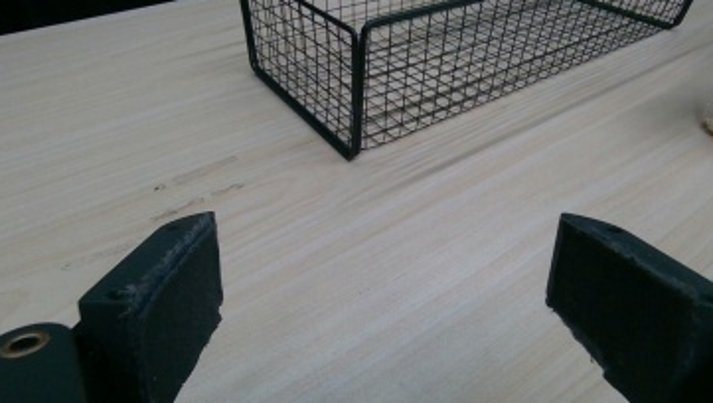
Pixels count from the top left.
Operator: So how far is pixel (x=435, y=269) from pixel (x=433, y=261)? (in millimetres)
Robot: Estimated: 5 mm.
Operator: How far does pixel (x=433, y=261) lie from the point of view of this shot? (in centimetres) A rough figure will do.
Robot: Estimated at 21 cm.
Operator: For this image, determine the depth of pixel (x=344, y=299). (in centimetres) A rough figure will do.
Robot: About 19 cm from the camera.
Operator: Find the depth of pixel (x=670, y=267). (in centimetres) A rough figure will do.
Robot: I'd estimate 7 cm.
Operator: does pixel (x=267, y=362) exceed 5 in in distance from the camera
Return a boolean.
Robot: True
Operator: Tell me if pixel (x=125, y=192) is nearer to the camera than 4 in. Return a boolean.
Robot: False
